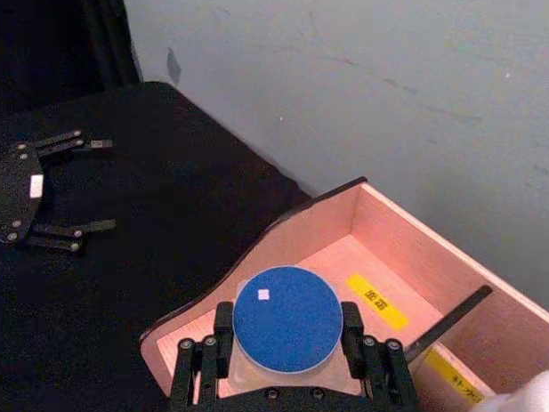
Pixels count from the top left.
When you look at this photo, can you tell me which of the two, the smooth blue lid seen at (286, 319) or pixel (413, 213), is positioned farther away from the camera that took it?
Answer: Pixel (413, 213).
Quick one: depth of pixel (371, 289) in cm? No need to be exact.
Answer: About 26cm.
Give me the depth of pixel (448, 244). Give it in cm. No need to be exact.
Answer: About 22cm.
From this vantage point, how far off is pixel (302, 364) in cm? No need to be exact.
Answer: About 14cm.
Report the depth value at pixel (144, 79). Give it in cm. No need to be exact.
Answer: About 88cm.
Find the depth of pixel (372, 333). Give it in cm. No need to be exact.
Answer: About 23cm.
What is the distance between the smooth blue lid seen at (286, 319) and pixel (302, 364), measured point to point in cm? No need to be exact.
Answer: About 2cm.
